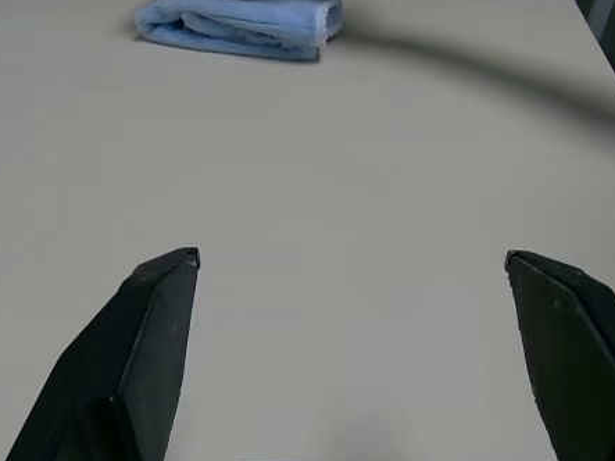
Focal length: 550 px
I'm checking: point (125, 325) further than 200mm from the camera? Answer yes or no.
No.
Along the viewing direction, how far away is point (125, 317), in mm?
89mm.
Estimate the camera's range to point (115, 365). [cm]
7.9cm.
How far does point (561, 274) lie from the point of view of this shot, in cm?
10.1cm.
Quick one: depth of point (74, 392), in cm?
7.4cm.
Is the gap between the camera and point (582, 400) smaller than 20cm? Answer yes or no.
Yes.
